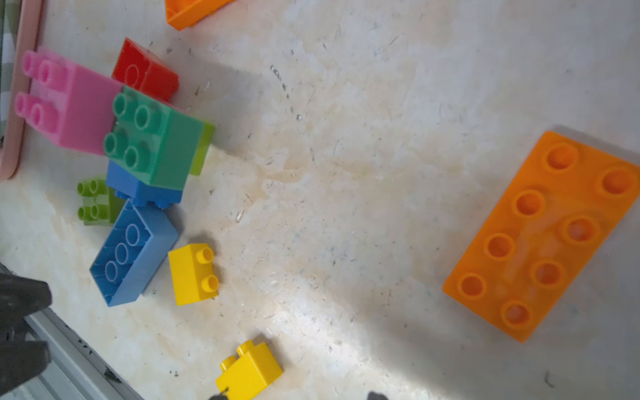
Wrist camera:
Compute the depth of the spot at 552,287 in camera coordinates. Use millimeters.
101

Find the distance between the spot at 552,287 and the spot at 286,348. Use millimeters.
116

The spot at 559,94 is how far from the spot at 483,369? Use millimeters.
98

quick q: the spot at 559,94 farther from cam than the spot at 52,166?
No.

